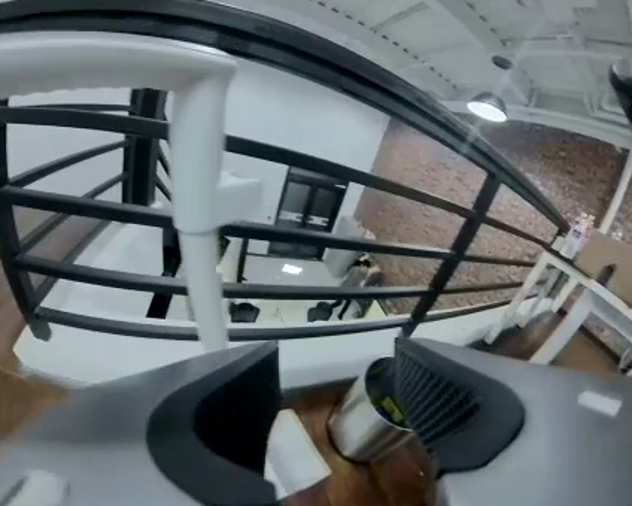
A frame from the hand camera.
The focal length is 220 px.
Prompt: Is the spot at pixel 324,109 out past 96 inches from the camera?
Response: Yes.

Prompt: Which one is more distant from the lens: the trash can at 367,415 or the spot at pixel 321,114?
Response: The spot at pixel 321,114.

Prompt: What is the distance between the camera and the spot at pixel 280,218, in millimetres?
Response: It's about 6708 millimetres away.

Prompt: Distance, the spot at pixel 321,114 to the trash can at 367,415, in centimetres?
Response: Estimated: 608.9 centimetres.

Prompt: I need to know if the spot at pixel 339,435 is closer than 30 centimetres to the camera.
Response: No.

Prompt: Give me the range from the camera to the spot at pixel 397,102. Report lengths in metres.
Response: That's 0.414 metres.

